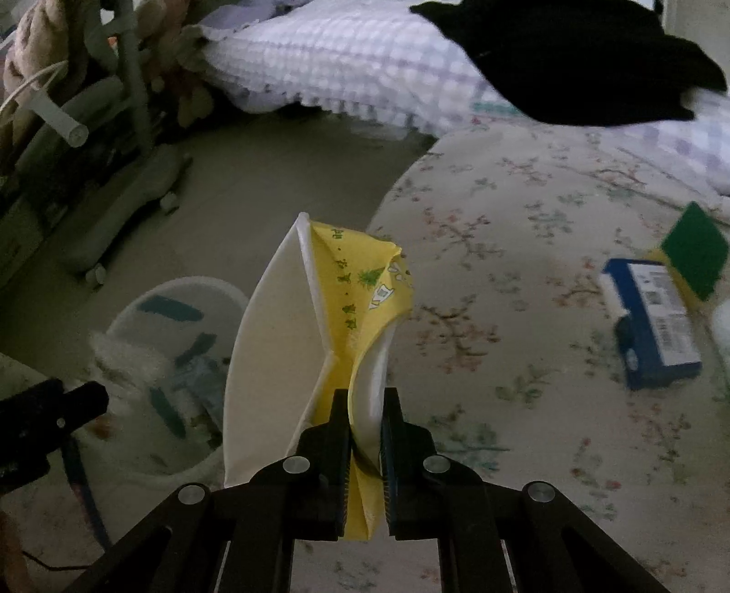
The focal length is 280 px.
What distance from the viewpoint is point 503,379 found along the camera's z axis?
0.145 m

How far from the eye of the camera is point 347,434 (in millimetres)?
88

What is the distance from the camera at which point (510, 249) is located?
182mm

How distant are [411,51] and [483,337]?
0.393 m

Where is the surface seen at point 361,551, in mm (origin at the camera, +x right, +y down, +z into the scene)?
(0, 126, 119)

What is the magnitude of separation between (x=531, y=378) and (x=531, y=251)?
0.283ft

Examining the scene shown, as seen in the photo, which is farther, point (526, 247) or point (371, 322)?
point (526, 247)

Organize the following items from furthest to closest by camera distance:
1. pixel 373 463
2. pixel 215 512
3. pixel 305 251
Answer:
pixel 305 251, pixel 373 463, pixel 215 512

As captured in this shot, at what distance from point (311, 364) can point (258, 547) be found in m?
0.083

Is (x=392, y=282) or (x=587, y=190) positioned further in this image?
(x=587, y=190)

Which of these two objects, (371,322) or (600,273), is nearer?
(371,322)

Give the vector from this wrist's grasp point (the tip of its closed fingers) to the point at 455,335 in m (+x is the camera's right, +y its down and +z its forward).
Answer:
(0.051, -0.019, 0.035)

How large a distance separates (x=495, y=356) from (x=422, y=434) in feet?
0.283

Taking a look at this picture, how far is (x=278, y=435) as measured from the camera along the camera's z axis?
0.113 m

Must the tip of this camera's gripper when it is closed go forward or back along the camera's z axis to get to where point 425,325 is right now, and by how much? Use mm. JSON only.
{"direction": "forward", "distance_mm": 43}

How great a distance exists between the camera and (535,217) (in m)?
0.192

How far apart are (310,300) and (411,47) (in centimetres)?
40.0

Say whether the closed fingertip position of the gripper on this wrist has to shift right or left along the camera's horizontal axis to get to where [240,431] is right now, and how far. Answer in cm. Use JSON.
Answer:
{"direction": "left", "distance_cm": 5.1}

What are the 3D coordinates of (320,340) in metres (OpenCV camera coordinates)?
(-0.017, 0.015, 0.126)

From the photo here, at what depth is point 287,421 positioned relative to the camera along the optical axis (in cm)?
11.5

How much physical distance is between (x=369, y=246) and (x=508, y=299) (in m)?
0.096

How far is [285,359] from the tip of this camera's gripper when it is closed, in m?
0.036

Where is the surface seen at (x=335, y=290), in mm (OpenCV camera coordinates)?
(-11, -6, 129)

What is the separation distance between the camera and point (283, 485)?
2.58 inches

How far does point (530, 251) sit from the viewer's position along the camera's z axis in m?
0.178

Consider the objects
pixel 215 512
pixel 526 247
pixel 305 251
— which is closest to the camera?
pixel 215 512

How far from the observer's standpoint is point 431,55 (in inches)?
11.58
